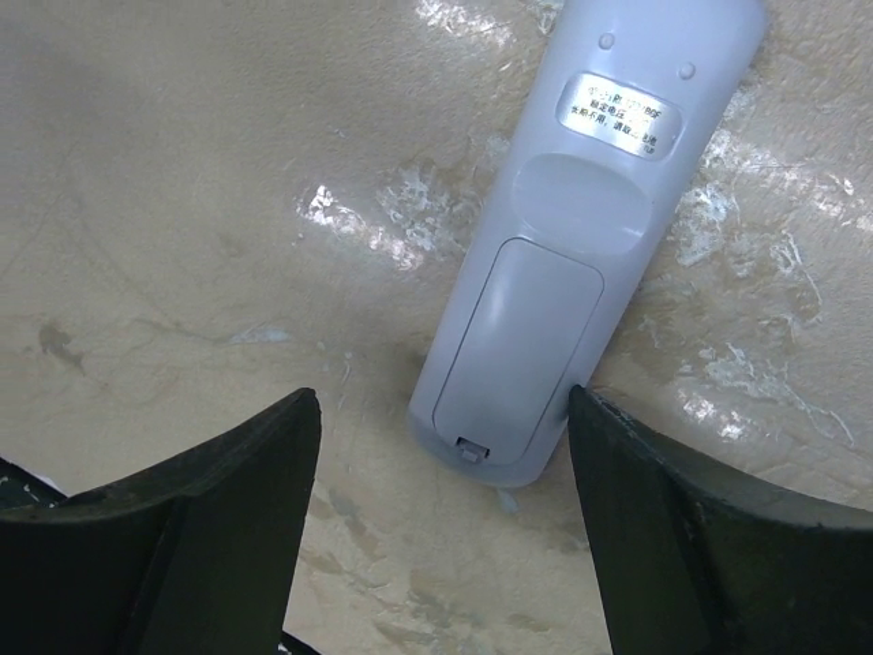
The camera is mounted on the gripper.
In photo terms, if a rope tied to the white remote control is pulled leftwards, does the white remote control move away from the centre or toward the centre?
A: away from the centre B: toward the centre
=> B: toward the centre
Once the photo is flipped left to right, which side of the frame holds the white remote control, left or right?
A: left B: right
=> A: left
